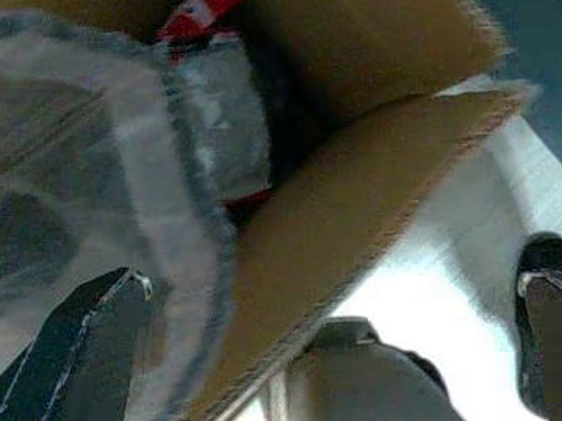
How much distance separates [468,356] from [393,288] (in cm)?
10.6

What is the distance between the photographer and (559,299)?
9.9 centimetres

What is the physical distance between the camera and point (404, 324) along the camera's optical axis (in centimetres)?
65.7

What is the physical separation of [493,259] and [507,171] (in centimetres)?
9.3

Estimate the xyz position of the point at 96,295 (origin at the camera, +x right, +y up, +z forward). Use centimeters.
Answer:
(-2.7, -1.2, 9.2)

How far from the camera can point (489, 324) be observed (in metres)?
0.654

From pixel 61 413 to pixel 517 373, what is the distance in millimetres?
656

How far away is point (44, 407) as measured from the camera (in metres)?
0.072

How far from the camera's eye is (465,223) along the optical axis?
0.660 meters

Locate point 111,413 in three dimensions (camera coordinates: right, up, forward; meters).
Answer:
(-0.024, -0.029, 0.091)

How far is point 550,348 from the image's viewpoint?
0.100 m

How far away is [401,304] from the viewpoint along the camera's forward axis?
65.8cm

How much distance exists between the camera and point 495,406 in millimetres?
650

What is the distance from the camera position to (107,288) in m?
0.095

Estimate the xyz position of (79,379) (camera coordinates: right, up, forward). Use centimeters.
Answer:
(-2.5, -2.1, 7.8)
